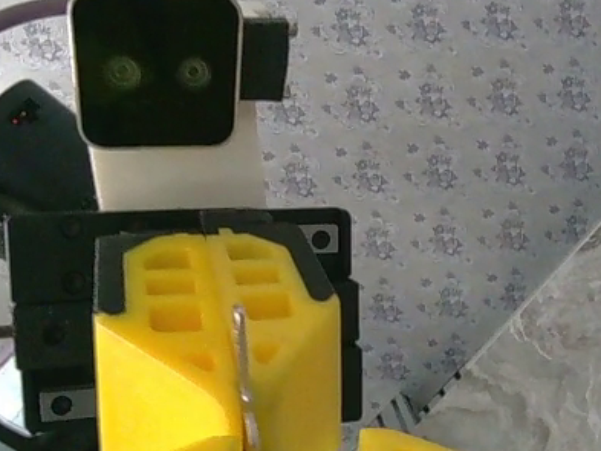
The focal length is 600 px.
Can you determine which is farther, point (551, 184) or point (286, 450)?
point (551, 184)

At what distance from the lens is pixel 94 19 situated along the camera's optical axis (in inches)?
5.86

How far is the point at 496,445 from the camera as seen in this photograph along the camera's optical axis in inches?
23.46

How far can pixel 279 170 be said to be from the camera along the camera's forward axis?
2.361 feet

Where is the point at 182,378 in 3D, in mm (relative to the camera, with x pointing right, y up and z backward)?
(-20, -26, -103)

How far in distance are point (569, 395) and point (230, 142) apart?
50.7cm

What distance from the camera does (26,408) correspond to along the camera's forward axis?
0.568 ft

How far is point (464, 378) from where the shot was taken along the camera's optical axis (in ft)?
2.317

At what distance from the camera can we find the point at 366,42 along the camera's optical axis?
0.692 meters

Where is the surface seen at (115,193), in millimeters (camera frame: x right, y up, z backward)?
(-54, 9, -174)

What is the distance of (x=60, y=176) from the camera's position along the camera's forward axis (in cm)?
22.8

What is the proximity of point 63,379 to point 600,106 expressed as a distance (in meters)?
0.730

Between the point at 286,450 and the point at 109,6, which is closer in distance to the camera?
the point at 286,450

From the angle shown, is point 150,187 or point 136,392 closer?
point 136,392

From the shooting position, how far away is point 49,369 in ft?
0.569

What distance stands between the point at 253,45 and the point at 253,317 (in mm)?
79

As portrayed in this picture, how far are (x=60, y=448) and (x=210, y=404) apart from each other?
0.436 metres

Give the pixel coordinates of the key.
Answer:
[250, 425]
